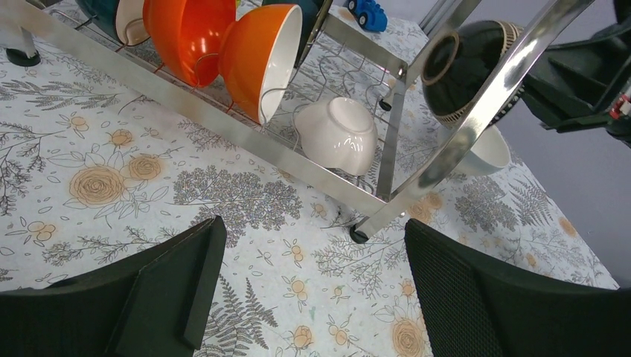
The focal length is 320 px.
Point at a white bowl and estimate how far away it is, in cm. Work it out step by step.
Position in the image: (335, 128)
Edges: (295, 121), (376, 143)
Apparent span = sqrt((376 - 295)^2 + (143 - 121)^2) = 84 px
Actual span: about 8.9 cm
Distance from the camera = focal length * actual span / apparent span = 320 * 8.9 / 84 = 33.9 cm
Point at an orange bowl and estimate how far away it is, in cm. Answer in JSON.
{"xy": [261, 37], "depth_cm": 26.7}
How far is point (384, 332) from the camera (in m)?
0.316
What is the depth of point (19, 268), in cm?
22.1
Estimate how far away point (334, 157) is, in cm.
32.5
